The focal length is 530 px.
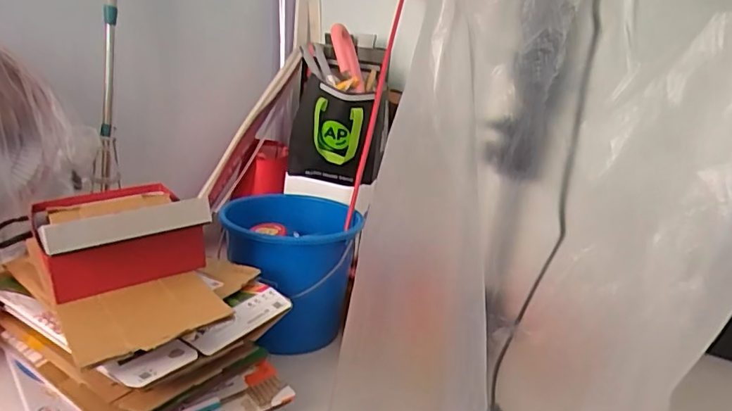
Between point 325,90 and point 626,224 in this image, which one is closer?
point 626,224

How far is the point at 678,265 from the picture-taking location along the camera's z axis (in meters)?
0.440

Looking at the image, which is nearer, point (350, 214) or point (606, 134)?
point (606, 134)

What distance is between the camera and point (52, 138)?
1.176 meters

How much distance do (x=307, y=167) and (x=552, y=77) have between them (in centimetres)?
87.6

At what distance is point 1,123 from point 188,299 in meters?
0.631

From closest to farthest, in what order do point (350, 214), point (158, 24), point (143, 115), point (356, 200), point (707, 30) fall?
point (707, 30) → point (350, 214) → point (356, 200) → point (158, 24) → point (143, 115)

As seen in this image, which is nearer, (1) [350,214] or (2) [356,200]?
(1) [350,214]

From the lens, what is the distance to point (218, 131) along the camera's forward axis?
1.570 m

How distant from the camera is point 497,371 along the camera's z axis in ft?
1.687

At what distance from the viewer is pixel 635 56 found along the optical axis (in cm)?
41.8

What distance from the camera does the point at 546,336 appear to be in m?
0.492

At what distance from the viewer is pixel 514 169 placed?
1.554ft

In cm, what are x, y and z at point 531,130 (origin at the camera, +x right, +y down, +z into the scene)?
(13.7, -6.2, 44.4)

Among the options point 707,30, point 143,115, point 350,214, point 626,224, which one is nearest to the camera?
point 707,30

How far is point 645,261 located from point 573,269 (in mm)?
57

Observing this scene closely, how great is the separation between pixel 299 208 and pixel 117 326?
53.4cm

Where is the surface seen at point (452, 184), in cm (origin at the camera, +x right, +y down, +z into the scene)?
(17.9, -4.3, 109.9)

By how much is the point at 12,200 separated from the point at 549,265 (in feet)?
3.541

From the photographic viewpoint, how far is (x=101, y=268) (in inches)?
31.49

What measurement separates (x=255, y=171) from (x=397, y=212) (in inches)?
16.51

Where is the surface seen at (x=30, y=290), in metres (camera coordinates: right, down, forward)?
(-0.533, 0.135, 0.850)

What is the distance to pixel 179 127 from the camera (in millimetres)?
1593
